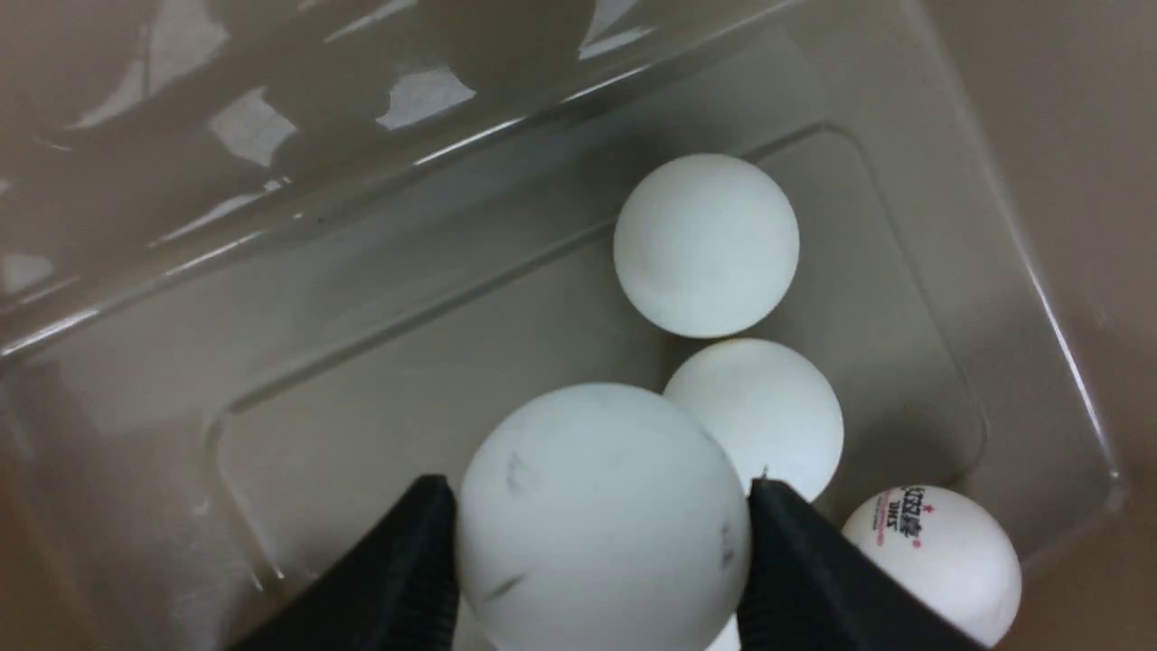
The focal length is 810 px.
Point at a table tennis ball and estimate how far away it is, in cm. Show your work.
Location: (709, 229)
Opposite edges: (614, 246), (798, 246)
Apparent span = 798 − 614 = 184 px
Real span ≈ 3.9 cm
Depth = focal length × real span ÷ apparent span = 810 × 3.9 ÷ 184 = 17.2 cm
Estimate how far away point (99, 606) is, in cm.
16.9
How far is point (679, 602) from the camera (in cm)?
9.8
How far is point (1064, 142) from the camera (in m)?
0.209
